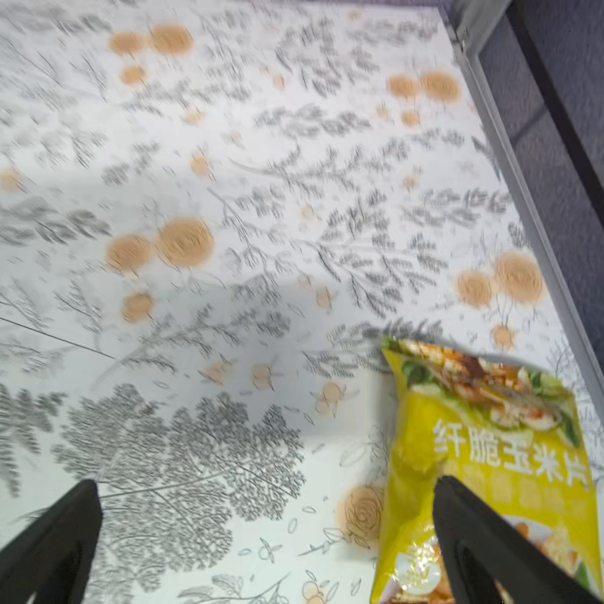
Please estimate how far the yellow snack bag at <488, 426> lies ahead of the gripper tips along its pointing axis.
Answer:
0.073 metres
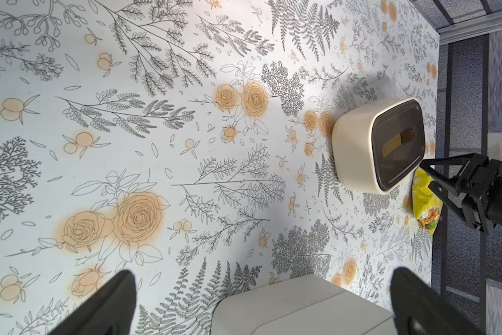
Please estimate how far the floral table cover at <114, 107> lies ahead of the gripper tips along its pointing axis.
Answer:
0.146 metres
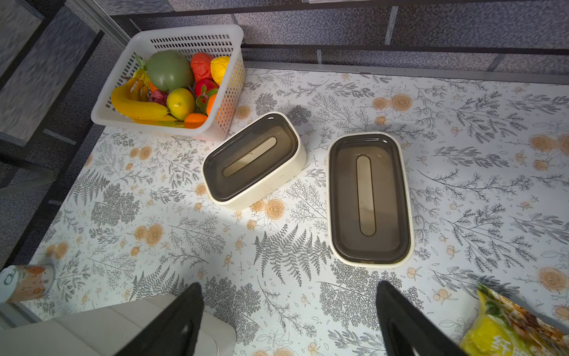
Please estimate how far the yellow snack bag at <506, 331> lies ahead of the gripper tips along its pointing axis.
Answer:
0.079 metres
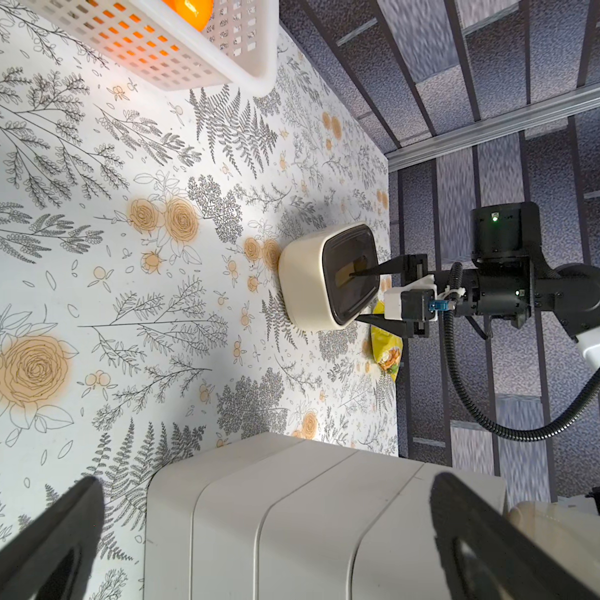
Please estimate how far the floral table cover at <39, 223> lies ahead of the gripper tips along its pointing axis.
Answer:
0.166 metres
